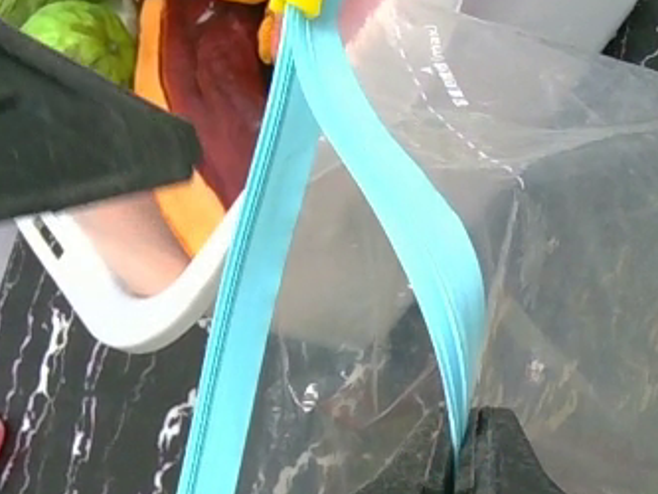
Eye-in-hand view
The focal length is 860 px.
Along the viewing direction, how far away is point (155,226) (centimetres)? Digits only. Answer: 48.3
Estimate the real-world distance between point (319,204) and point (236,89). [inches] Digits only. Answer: 11.4
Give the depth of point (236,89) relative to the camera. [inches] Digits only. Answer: 19.0
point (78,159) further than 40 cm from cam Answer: No
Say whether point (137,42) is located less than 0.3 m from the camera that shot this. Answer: No
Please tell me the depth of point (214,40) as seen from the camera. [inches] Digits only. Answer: 20.1
